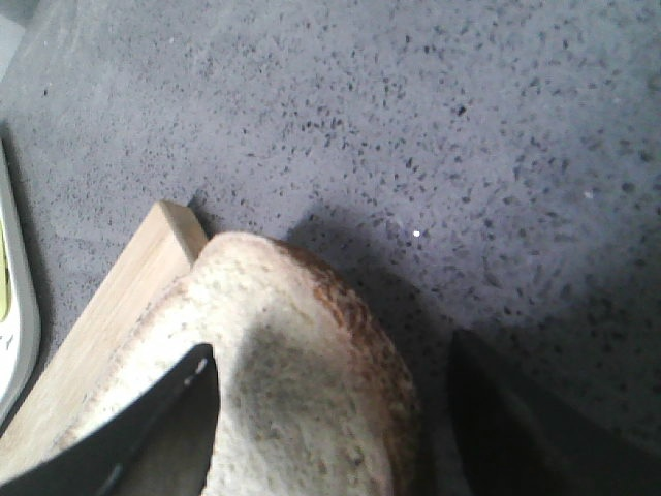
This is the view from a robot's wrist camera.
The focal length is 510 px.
more distant: pixel (35,435) or pixel (466,107): Pixel (35,435)
camera-to-pixel (198,189) distance: 22 centimetres
3D distance between pixel (466,107) and pixel (356,124): 4 centimetres
pixel (356,124) camera range: 17 centimetres
pixel (198,288) range from camera: 15 centimetres
pixel (528,465) or pixel (256,181) farther away: Pixel (256,181)
